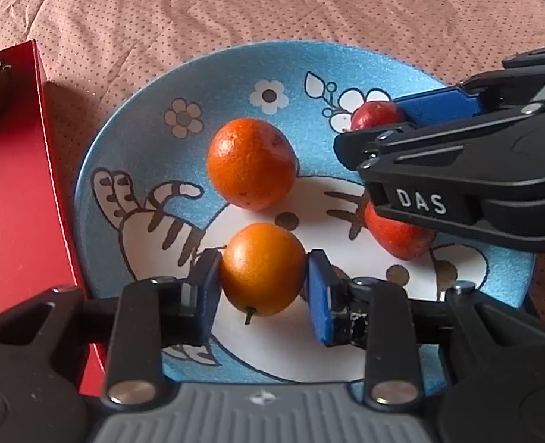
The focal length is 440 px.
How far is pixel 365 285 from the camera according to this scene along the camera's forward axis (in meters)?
0.11

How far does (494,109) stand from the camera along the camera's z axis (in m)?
0.18

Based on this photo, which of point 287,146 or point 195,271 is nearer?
point 195,271

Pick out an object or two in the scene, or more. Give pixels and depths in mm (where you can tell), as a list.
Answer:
- larger tangerine [252,164]: 188 mm
- small red fruit [376,115]
- blue cat-print plate [123,140]: 208 mm
- small orange [263,268]: 143 mm

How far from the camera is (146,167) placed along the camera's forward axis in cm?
21.5

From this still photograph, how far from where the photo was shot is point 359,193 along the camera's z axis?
21.9cm

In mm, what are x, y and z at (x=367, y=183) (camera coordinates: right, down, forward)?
(33, -13, 150)

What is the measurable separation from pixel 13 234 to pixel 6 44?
197mm

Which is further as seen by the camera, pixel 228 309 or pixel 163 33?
pixel 163 33

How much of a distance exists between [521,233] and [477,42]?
0.890 ft

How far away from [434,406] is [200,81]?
8.41 inches

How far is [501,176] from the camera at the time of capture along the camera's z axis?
94 millimetres

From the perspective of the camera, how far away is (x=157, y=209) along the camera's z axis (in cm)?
20.8

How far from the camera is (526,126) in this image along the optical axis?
0.353 feet

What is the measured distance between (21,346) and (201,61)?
7.85 inches

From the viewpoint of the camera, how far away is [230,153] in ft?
0.61

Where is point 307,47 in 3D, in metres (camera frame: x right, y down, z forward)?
(0.021, -0.101, 0.245)

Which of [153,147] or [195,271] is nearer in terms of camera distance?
[195,271]
